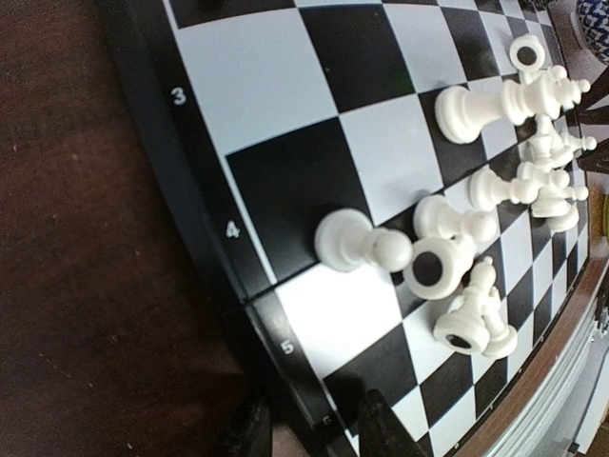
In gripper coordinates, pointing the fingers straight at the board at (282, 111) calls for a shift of 0.4 in left and 3.3 in up.
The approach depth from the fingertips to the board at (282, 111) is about 0.7 in.
